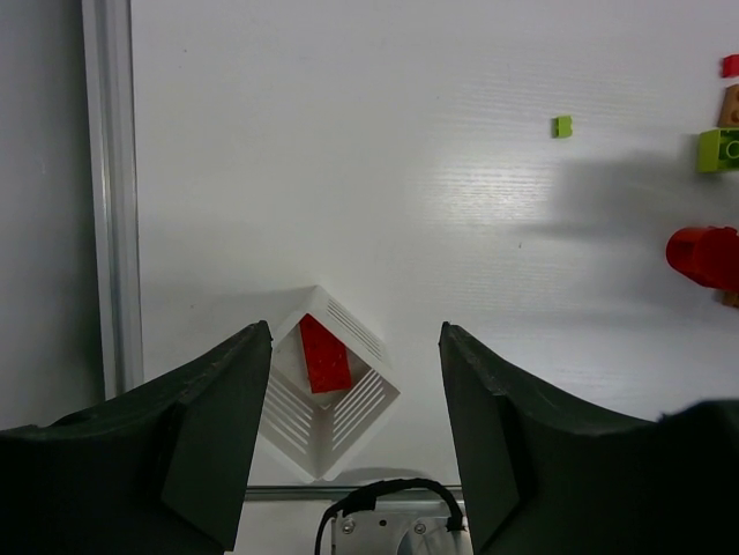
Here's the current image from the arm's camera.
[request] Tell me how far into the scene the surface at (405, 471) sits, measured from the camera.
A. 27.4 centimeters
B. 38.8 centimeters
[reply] B
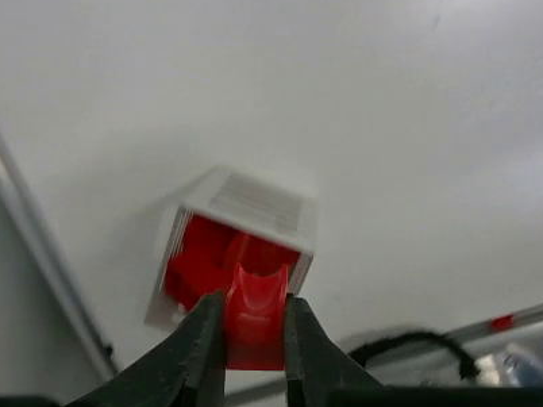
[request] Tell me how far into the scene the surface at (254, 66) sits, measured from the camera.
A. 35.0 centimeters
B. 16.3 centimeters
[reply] A
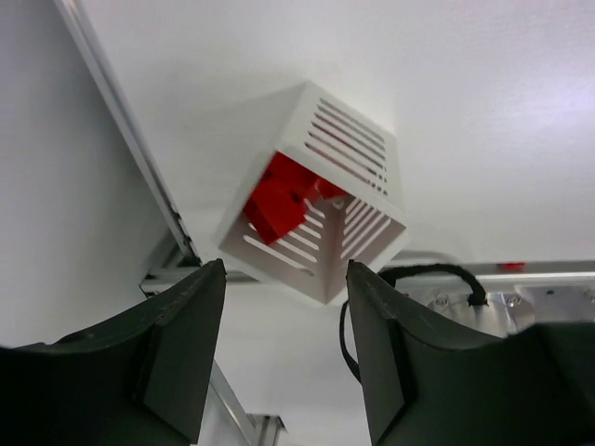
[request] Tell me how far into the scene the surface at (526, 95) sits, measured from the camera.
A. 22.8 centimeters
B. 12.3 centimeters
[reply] A
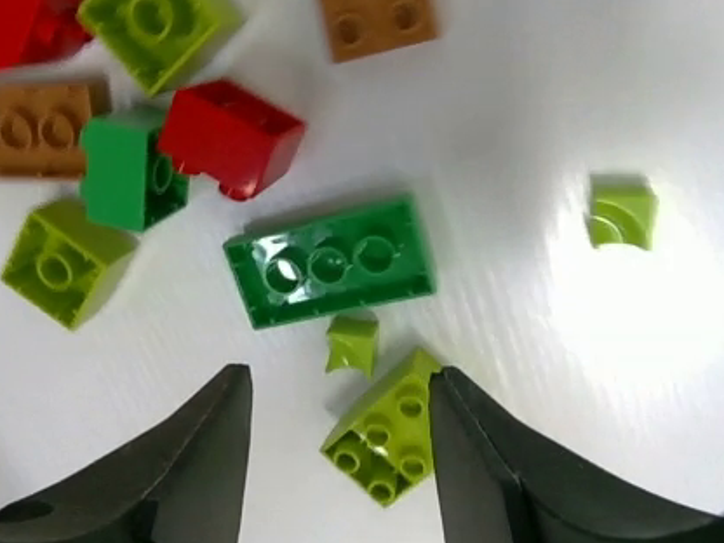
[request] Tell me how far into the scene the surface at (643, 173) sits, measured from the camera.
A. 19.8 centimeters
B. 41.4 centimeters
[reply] A
